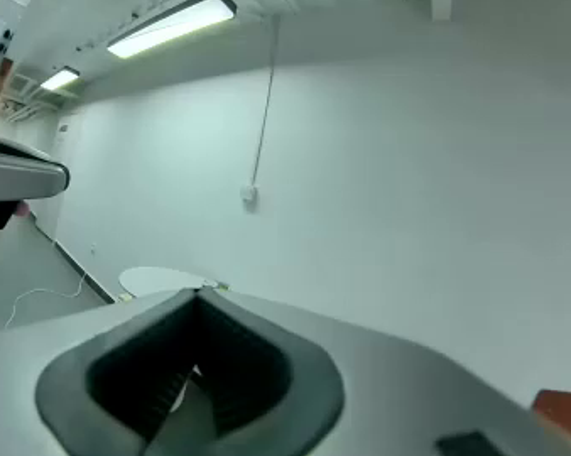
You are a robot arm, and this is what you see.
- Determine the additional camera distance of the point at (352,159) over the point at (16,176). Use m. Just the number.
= 1.2
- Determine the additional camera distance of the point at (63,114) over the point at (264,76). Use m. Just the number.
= 1.3
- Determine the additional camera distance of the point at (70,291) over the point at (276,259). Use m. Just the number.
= 0.5
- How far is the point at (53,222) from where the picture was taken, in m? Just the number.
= 2.8
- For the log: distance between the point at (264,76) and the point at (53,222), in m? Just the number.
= 3.6
